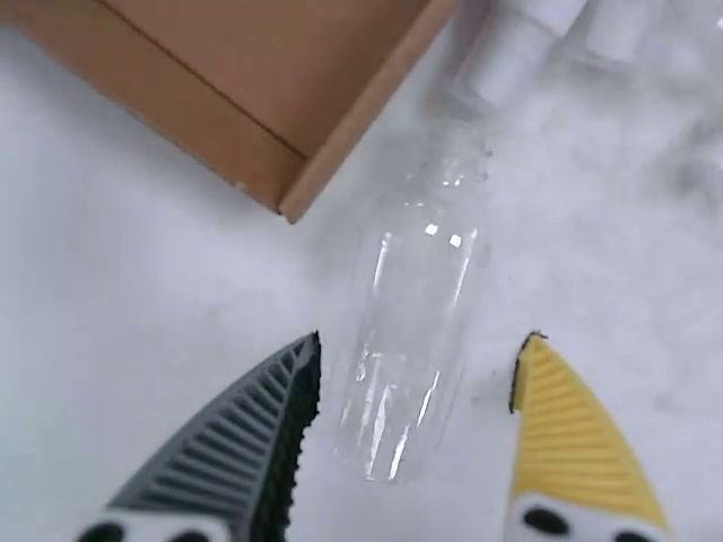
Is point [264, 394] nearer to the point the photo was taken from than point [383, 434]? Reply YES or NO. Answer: YES
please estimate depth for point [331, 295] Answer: 18.2 centimetres
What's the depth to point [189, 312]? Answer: 18.9 centimetres
